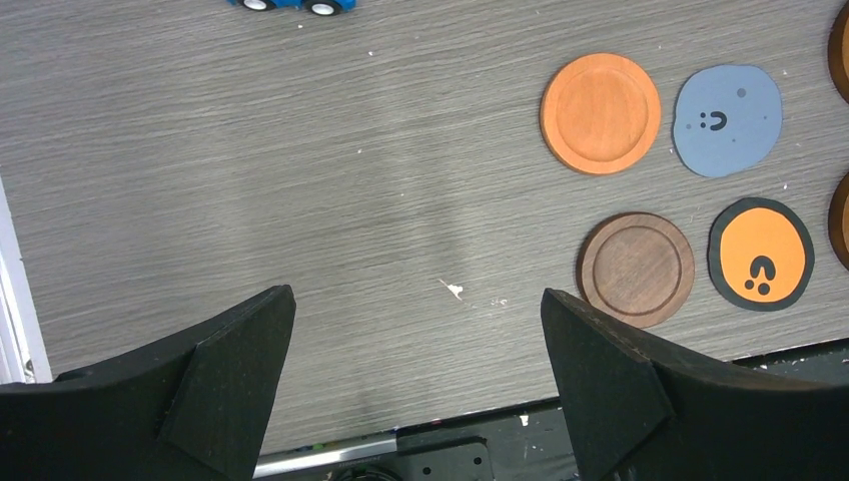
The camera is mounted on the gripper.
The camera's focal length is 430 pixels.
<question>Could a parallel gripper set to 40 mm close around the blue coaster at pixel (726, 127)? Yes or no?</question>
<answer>No</answer>
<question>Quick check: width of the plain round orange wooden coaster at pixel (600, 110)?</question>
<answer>91 mm</answer>
